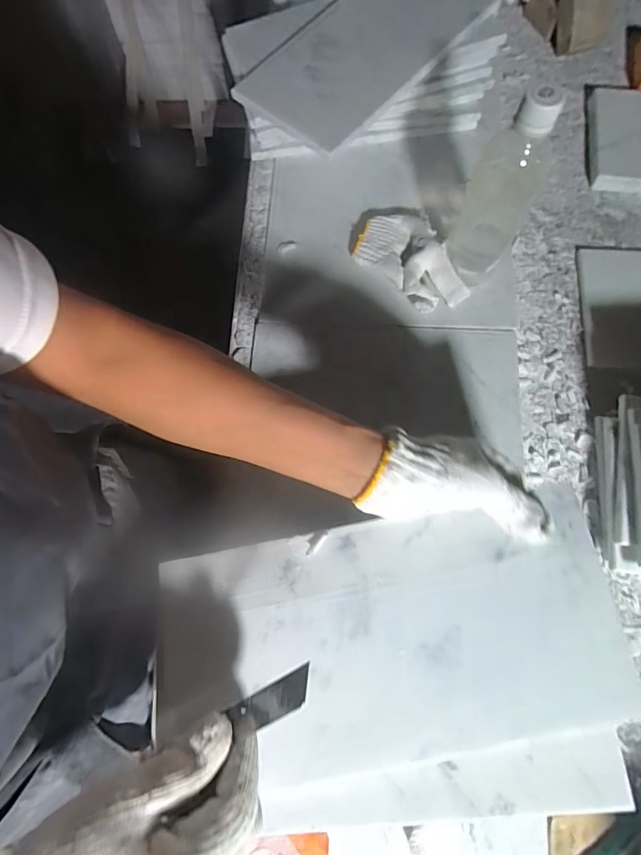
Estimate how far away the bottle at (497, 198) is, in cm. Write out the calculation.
Opposite edges: (556, 86), (460, 279)
Physical size ≈ 21.6 cm
Apparent size = √((556 − 460)² + (279 − 86)²) = 216 px
Focal length ≈ 430 px
Distance = focal length × physical size ÷ apparent size = 430 × 21.6 ÷ 216 = 43.0 cm
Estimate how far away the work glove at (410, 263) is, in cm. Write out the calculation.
Opposite edges: (364, 220), (465, 299)
Physical size ≈ 15.3 cm
Apparent size = √((465 − 364)² + (299 − 220)²) = 128 px
Distance = focal length × physical size ÷ apparent size = 430 × 15.3 ÷ 128 = 51.4 cm
